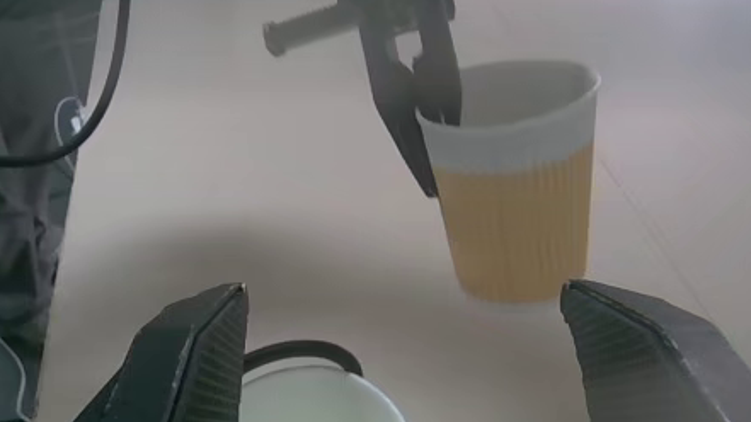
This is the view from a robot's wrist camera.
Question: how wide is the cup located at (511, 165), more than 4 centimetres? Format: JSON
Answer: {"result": true}

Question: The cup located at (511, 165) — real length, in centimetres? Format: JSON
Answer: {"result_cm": 9.9}

